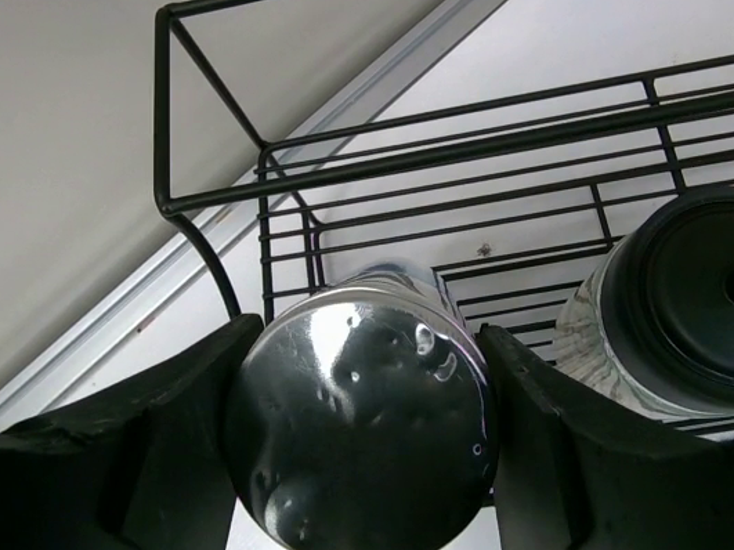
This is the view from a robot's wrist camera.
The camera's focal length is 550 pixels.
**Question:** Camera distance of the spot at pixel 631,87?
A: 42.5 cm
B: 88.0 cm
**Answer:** A: 42.5 cm

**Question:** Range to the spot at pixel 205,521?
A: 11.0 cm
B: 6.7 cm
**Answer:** A: 11.0 cm

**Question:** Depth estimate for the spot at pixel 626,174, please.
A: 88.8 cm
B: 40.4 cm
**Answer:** B: 40.4 cm

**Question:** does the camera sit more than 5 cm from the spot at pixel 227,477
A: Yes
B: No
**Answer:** A: Yes

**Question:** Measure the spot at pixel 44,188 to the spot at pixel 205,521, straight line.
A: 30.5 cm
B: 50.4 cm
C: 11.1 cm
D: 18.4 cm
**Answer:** A: 30.5 cm

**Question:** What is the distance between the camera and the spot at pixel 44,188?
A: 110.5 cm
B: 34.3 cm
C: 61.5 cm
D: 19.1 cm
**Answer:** B: 34.3 cm

